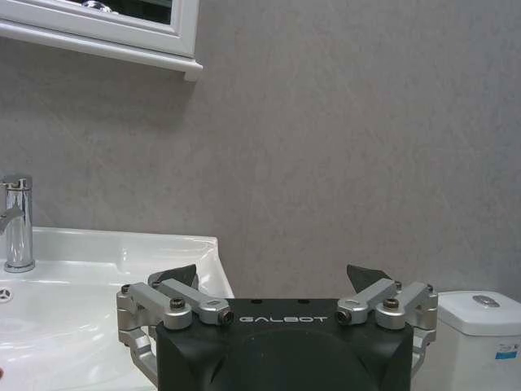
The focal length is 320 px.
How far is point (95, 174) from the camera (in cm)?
71.2
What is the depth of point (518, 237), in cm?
109.6
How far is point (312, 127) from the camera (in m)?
0.831
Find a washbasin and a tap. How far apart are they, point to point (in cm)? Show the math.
Washbasin: pixel (60, 344), depth ≈ 57.6 cm
Tap: pixel (17, 216), depth ≈ 60.4 cm
Difference across the image ≈ 25.5 cm
Depth difference = 60.4 - 57.6 = 2.8 cm
Total distance = √(difference across the image² + depth difference²) = √(25.5² + 2.8²) = 25.7 cm
